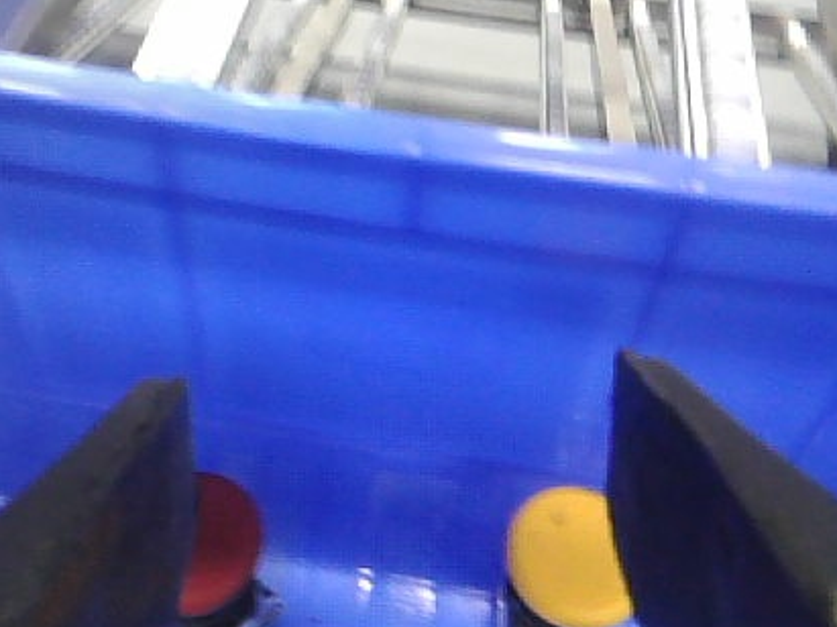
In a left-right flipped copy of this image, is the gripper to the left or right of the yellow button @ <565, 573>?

right

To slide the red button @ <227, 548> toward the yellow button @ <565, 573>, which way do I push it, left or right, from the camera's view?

right

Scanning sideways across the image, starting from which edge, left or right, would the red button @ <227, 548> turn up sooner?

left

